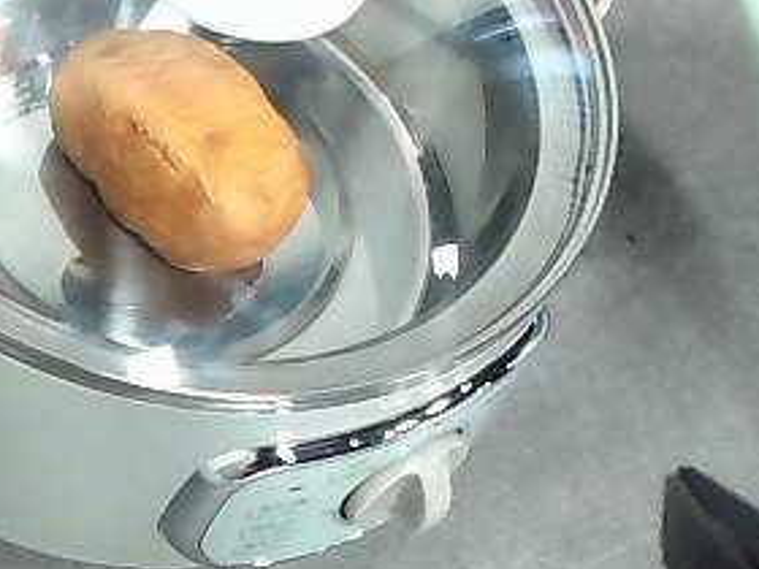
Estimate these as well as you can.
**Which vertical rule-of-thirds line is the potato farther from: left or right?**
right

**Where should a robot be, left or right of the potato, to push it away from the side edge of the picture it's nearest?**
left

